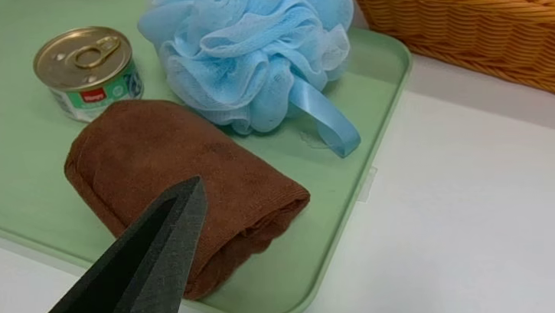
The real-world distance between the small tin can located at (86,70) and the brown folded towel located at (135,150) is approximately 11.0 centimeters.
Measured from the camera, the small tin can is 33.8 centimeters away.
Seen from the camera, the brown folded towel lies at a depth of 27.3 centimeters.
